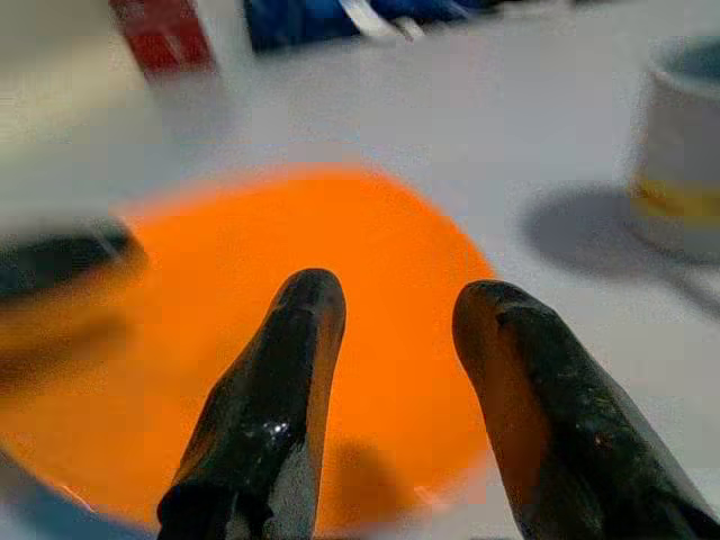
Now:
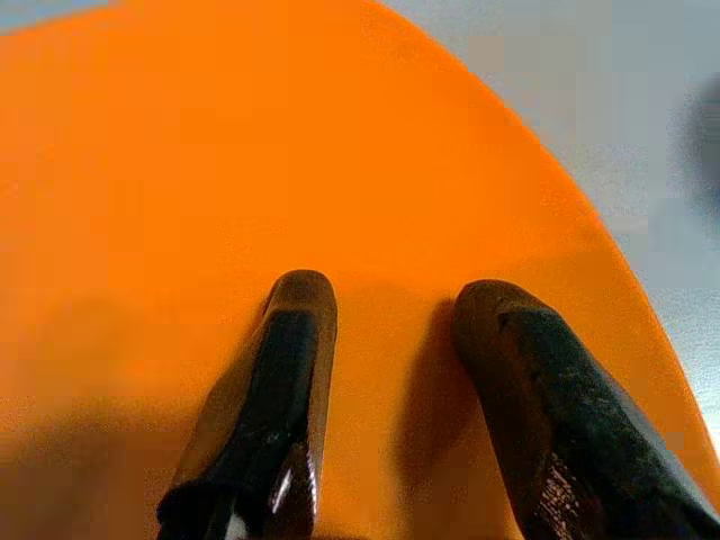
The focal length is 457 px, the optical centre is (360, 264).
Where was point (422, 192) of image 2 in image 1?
[401, 210]
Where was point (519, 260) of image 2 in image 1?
[439, 235]
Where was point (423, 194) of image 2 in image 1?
[402, 211]
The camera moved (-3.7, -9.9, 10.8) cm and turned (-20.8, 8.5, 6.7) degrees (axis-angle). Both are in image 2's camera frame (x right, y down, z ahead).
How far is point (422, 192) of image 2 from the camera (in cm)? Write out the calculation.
Same point in image 1: (401, 210)
Lens distortion: small
With the camera's turn undone = (401, 210) rotated by (20.8, -8.5, -6.7) degrees = (315, 25)
Parallax in y = 25 - 192 = -167 px
Pixels from centre = 25 - 264 = -239 px
Depth = (focal length * move down - pixels from centre * move ahead) / parallax = (457 * (-9.9) - (-239) * 10.8) / (-167) = (-4524.3 - (-2581.2)) / (-167) = -1943.1 / (-167) = 11.6 cm
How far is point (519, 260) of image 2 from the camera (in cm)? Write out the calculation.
Same point in image 1: (439, 235)
Lens distortion: small
With the camera's turn undone = (439, 235) rotated by (20.8, -8.5, -6.7) degrees = (360, 52)
Parallax in y = 52 - 260 = -208 px
Pixels from centre = 52 - 264 = -212 px
Depth = (focal length * move down - pixels from centre * move ahead) / parallax = (457 * (-9.9) - (-212) * 10.8) / (-208) = (-4524.3 - (-2289.6)) / (-208) = -2234.7 / (-208) = 10.7 cm
